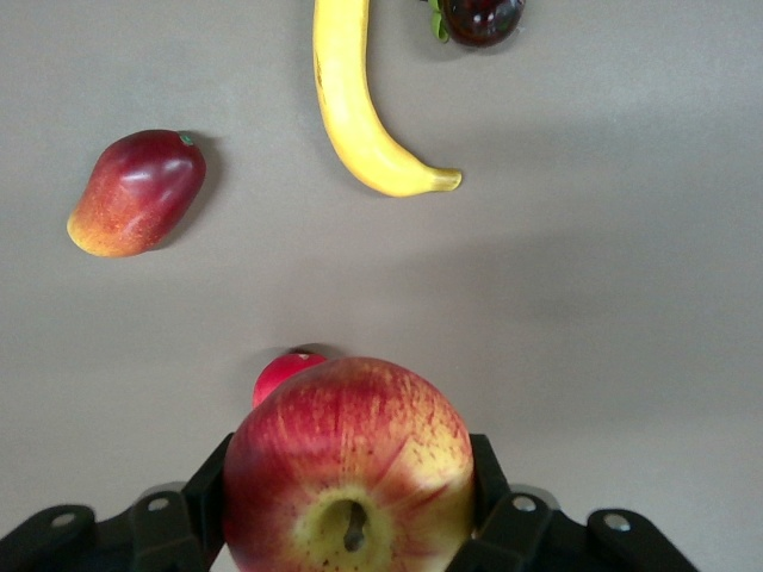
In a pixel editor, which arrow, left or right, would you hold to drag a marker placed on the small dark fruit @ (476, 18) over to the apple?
left
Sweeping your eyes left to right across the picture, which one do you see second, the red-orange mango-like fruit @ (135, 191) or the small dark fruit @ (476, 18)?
the small dark fruit
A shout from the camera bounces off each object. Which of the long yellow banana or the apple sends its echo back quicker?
the apple
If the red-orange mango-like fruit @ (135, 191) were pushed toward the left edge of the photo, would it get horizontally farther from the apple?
yes
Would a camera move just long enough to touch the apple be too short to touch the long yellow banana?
yes
